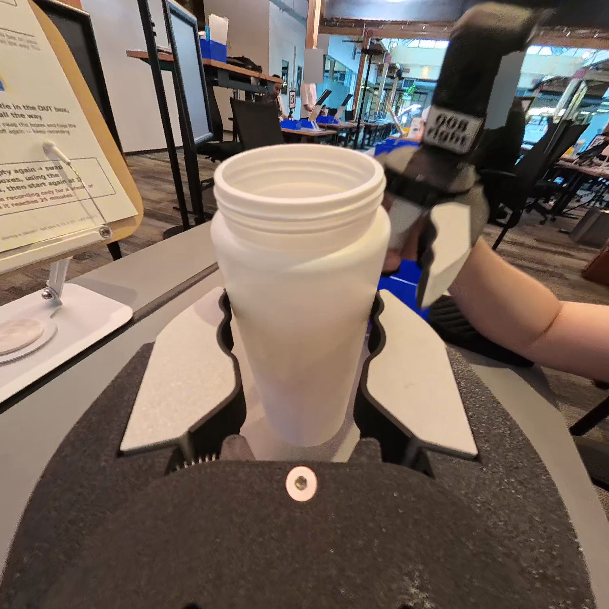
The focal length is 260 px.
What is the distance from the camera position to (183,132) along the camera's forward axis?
209.3cm

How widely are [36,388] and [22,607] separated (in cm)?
35.5

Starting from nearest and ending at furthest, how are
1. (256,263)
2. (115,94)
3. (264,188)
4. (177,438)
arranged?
(177,438) < (256,263) < (264,188) < (115,94)

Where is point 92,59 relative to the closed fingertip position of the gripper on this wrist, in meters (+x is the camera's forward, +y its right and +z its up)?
(0.517, -0.547, 0.627)

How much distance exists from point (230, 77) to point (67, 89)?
96.30 inches

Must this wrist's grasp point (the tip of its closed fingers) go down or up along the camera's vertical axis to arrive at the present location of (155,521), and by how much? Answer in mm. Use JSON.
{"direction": "down", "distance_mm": 45}

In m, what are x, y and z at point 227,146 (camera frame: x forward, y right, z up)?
(2.859, -0.857, 1.765)

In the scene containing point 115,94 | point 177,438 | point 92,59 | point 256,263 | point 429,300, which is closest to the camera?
point 177,438

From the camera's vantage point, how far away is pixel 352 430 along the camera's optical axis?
283mm

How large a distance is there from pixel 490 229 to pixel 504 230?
150.8cm

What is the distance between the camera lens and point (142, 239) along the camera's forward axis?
2.069 m

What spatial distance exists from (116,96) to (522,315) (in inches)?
219.82

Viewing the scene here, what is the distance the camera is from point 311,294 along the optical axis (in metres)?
0.089

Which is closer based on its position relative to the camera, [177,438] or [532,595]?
[532,595]

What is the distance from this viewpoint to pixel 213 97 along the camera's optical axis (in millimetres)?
2783

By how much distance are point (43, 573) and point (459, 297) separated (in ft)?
1.442

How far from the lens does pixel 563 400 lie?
4.092 ft

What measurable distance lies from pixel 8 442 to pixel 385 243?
14.49 inches

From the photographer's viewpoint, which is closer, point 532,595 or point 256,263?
point 532,595

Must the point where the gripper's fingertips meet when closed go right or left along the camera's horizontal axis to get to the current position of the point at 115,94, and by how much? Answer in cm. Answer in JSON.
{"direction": "left", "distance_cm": 279.9}

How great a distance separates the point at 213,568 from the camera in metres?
0.039

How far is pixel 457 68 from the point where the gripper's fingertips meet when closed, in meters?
0.180

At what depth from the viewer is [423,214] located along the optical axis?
0.713 ft

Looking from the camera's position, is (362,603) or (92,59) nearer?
(362,603)

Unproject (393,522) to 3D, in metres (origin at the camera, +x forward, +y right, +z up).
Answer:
(0.045, 0.016, -0.038)

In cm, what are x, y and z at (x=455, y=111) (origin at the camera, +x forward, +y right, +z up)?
(19.0, 11.2, 14.3)

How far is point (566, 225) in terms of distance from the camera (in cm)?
366.8
